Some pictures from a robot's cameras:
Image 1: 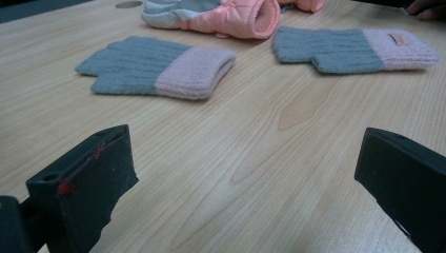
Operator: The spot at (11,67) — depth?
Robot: 0.258 metres
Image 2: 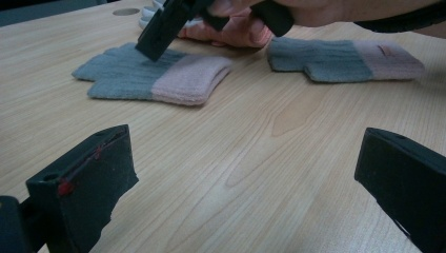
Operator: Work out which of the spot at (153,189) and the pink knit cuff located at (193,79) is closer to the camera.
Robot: the spot at (153,189)
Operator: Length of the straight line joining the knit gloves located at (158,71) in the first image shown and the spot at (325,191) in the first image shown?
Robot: 0.178 metres
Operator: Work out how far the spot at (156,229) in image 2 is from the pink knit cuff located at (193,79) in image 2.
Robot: 0.134 metres
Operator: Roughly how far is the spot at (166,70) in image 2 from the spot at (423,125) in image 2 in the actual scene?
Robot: 0.239 metres
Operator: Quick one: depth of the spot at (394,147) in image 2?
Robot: 0.071 metres
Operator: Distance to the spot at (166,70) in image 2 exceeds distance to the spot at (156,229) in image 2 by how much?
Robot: 0.111 metres
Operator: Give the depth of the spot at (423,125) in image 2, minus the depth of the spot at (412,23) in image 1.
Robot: -0.138 metres
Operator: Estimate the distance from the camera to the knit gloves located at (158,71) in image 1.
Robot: 0.222 metres
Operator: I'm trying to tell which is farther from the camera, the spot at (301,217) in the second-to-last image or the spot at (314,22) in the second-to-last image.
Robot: the spot at (314,22) in the second-to-last image
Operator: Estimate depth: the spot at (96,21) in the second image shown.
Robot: 0.393 metres
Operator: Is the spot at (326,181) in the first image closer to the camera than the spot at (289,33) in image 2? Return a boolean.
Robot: true
